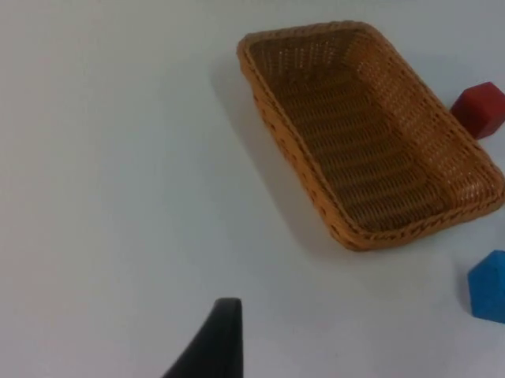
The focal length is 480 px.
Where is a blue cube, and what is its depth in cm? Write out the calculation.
Location: (489, 286)
Edges: (486, 257), (486, 320)
Apparent span = 320 - 257 = 63 px
Actual span ≈ 5.9 cm
Distance from the camera = focal length × actual span / apparent span = 480 × 5.9 / 63 = 45.0 cm
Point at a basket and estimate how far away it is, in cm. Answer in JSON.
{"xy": [260, 94], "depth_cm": 50.2}
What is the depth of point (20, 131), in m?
0.50
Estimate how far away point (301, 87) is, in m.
0.60
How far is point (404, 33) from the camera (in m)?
0.73
